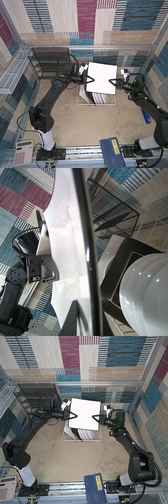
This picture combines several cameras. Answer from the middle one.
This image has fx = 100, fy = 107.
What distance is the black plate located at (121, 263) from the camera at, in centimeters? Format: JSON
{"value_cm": 25.7}
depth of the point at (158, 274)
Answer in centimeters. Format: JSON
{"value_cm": 17.8}
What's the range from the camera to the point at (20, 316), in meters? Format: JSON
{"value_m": 0.431}
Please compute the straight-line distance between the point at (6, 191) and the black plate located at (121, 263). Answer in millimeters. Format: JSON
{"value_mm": 893}
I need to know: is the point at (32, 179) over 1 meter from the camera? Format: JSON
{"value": false}
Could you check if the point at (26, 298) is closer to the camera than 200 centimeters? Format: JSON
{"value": true}
